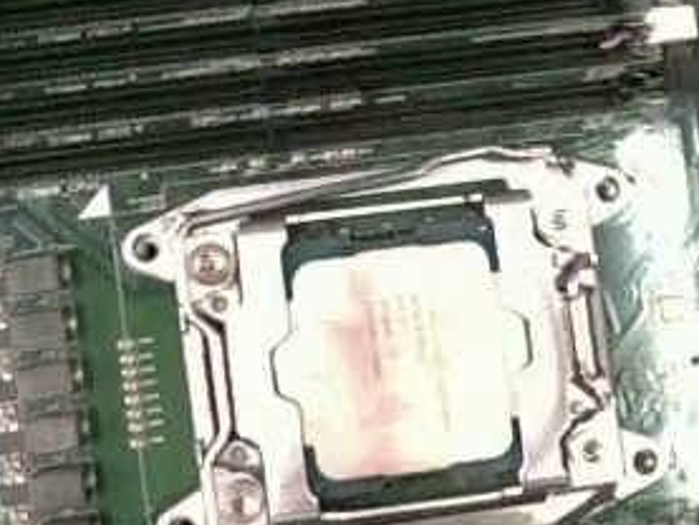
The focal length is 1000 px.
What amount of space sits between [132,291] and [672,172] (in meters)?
0.114

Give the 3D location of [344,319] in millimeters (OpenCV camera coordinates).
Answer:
(-1, 11, 197)

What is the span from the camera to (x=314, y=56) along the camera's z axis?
20.4 cm

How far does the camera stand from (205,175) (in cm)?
20.4

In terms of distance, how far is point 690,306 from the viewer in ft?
0.682

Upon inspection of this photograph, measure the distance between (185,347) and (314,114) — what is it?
0.174ft

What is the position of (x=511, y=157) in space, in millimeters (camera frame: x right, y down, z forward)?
(33, -21, 203)

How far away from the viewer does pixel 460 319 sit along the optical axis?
7.77 inches

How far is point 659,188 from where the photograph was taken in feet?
0.683

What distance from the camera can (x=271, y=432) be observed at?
0.645 feet

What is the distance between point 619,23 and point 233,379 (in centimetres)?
10.5

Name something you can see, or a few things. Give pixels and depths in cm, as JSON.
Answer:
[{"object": "metal-framed socket", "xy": [208, 357], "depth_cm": 20.0}, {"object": "cpu", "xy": [394, 367], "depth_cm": 19.7}]

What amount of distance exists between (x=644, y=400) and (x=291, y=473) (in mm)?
74

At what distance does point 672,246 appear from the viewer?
0.208m

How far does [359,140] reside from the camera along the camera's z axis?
0.669 feet
